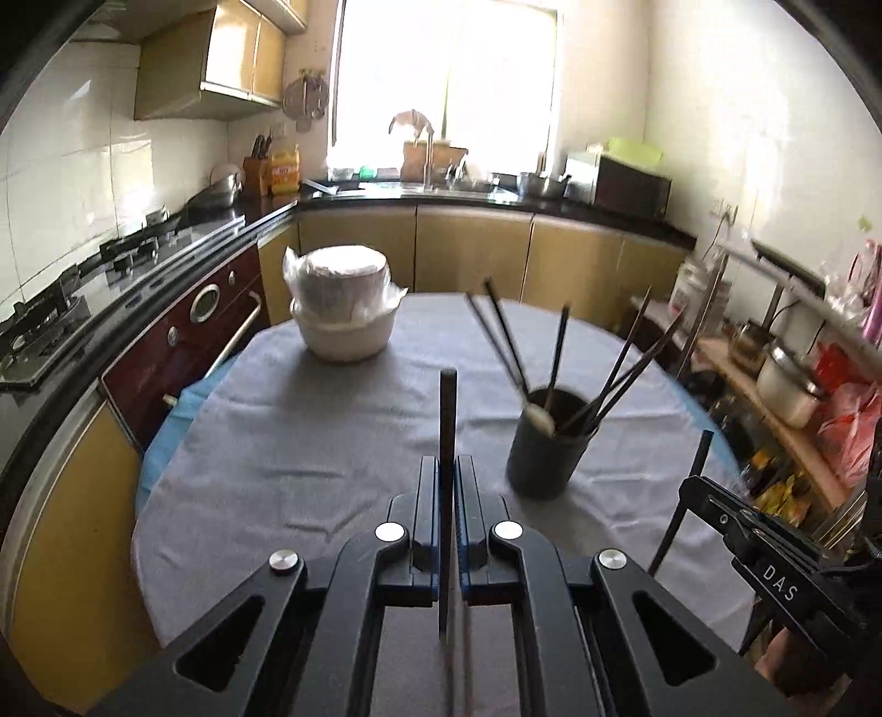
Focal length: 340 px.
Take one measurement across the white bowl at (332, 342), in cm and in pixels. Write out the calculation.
Real size ≈ 14.6 cm
Edge pixels: (300, 332), (391, 333)
Apparent size = sqrt((391 - 300)^2 + (333 - 332)^2) = 91 px
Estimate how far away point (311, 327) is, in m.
0.470
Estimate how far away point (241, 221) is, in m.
0.710
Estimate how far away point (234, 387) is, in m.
0.453
